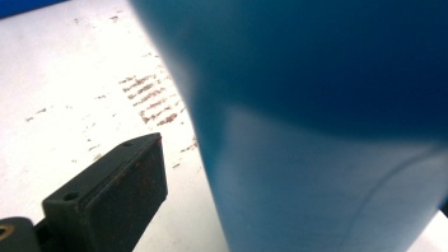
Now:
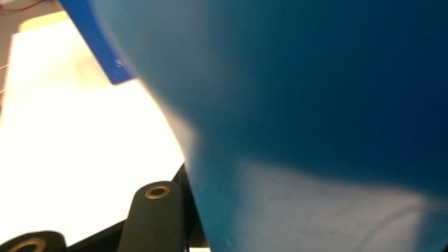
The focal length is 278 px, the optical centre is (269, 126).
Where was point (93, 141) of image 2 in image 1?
out of view
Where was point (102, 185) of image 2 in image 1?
out of view
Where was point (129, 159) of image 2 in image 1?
[0, 91]
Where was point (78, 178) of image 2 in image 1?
out of view
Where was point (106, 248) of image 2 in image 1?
on the gripper
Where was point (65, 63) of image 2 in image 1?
out of view
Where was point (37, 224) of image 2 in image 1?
out of view
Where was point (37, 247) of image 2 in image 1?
on the gripper
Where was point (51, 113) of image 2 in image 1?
out of view
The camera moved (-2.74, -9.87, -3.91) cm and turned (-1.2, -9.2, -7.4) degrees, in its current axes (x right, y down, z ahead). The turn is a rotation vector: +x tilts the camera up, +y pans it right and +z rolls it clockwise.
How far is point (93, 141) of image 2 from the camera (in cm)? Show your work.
Same point in image 1: out of view, so can't triangulate
Estimated depth ≈ 32.4 cm
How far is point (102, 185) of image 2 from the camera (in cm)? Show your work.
Same point in image 1: out of view, so can't triangulate
Estimated depth ≈ 28.8 cm
